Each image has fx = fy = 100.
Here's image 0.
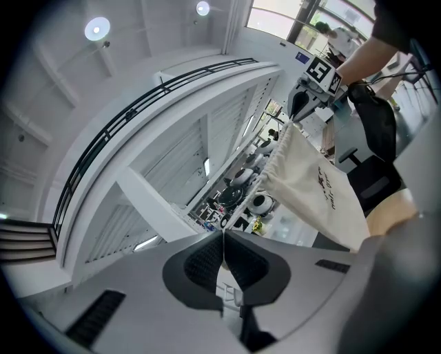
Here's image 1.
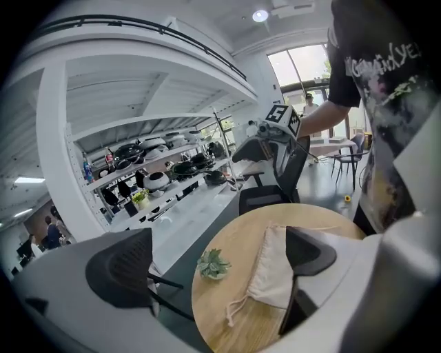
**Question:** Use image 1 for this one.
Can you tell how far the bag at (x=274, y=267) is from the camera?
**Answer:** The z-distance from the camera to the bag at (x=274, y=267) is 0.7 ft.

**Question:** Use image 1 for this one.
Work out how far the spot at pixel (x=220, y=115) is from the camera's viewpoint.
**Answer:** The depth of the spot at pixel (x=220, y=115) is 15.7 ft.

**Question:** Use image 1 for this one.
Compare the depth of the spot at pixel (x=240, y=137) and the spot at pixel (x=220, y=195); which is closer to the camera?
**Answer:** For the spot at pixel (x=240, y=137) versus the spot at pixel (x=220, y=195), closer to the camera is the spot at pixel (x=220, y=195).

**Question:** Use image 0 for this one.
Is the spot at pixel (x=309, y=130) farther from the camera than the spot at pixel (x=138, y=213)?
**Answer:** yes

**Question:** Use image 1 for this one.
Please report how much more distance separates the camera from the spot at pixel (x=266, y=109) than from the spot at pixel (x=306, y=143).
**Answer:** Relative to the camera, the spot at pixel (x=266, y=109) is deeper than the spot at pixel (x=306, y=143) by 10.2 ft.

